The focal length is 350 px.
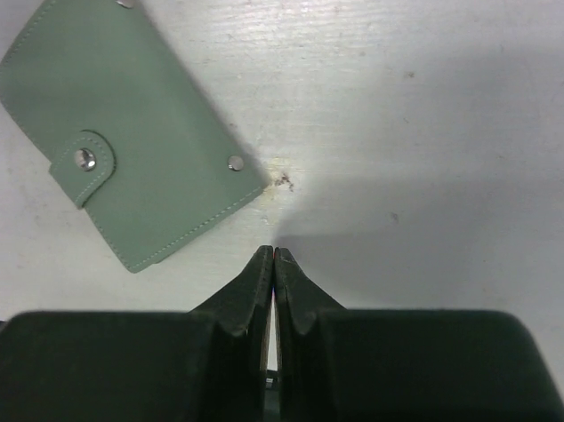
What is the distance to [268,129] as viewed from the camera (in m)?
0.14

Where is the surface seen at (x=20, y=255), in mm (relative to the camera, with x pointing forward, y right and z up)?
(205, -156, -26)

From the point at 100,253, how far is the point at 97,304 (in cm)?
3.7

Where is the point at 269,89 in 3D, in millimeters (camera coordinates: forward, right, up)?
(132, -5, 46)

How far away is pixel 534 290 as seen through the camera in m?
0.14

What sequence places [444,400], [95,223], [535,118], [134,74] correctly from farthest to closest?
[95,223]
[134,74]
[535,118]
[444,400]

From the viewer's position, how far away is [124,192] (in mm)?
151

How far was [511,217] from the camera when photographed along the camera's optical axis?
127 millimetres

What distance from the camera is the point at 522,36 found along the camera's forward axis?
0.11 meters

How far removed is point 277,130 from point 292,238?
0.05m

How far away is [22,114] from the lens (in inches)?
6.22

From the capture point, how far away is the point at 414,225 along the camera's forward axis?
13.7 cm

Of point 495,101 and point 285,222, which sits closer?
point 495,101

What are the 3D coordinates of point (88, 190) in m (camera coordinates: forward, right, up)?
(0.154, -0.086, 0.009)

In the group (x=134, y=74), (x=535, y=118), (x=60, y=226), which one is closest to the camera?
(x=535, y=118)

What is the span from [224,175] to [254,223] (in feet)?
0.09

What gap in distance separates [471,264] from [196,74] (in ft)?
0.43

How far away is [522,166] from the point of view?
4.73 inches

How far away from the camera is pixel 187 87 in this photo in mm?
137

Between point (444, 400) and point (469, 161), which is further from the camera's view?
point (469, 161)

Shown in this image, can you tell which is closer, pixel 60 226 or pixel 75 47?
pixel 75 47

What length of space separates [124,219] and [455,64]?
0.14 meters

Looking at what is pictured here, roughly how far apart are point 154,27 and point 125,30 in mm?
12
